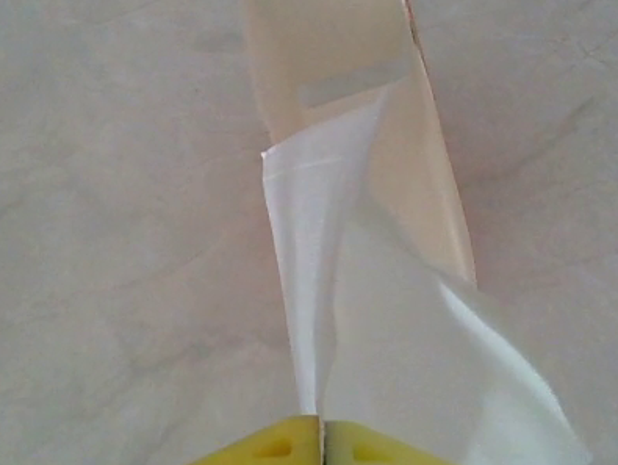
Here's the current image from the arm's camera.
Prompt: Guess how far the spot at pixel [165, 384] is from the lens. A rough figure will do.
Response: 28 centimeters.

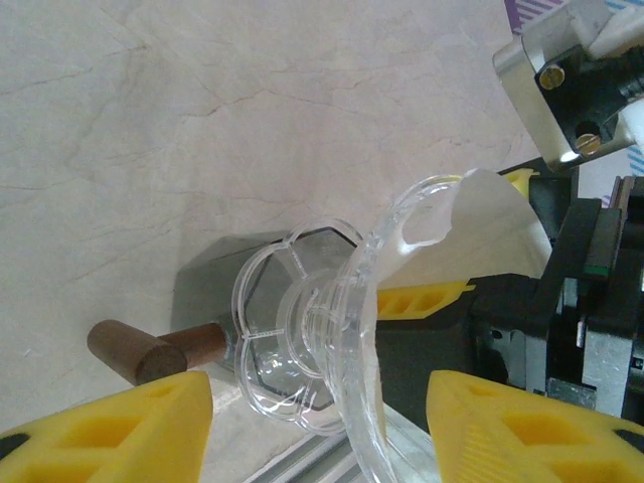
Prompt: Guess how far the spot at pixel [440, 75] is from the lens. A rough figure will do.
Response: 41 centimeters.

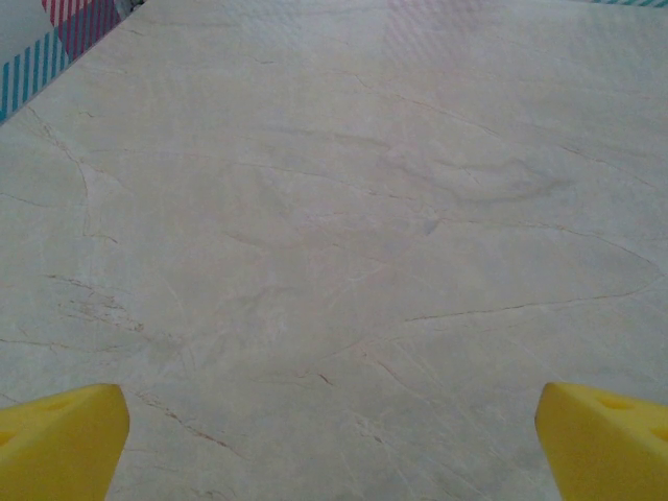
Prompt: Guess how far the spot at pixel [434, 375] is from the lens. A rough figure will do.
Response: 15 centimeters.

